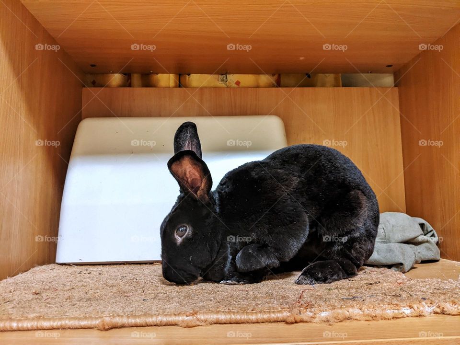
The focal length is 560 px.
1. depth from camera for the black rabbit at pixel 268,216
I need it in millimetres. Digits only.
894
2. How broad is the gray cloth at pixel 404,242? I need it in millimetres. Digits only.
123
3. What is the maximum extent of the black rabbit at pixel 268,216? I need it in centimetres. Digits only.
34.6
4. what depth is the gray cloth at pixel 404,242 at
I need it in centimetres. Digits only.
109.5
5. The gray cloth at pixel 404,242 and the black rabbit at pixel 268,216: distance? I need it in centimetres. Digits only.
35.2
